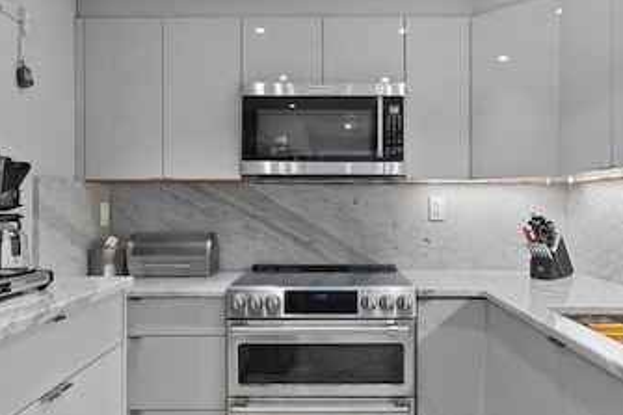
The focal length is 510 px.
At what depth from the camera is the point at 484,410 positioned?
6.76ft

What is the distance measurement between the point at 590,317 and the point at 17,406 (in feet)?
5.43

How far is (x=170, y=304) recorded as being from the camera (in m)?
2.16

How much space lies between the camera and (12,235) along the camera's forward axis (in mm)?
1437

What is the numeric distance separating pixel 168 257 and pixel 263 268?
0.47m

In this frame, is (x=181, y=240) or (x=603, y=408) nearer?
(x=603, y=408)

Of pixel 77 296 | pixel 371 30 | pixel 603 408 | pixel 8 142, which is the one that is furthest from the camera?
pixel 371 30

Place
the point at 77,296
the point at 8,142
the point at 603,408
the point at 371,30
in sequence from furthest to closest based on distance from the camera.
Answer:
the point at 371,30, the point at 8,142, the point at 77,296, the point at 603,408

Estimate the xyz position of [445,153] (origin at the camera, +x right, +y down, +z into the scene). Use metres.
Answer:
(0.64, -0.26, 2.40)

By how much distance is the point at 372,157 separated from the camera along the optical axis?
2.32 m

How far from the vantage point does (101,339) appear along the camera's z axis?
1.57 meters

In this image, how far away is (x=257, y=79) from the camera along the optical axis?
2.44m

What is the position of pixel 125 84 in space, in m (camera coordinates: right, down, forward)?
(-0.88, -0.58, 2.50)

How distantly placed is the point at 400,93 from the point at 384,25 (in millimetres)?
364

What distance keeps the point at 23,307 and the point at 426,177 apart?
174 centimetres

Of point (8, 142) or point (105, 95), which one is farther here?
point (105, 95)

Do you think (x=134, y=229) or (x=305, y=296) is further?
(x=134, y=229)

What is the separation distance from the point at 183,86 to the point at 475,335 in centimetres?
173

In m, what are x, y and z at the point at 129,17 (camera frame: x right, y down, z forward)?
(-0.86, -0.90, 2.50)

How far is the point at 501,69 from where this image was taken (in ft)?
7.57

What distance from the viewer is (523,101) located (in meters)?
2.26

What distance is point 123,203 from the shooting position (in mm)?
2778

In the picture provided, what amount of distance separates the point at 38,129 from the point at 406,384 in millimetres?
1866
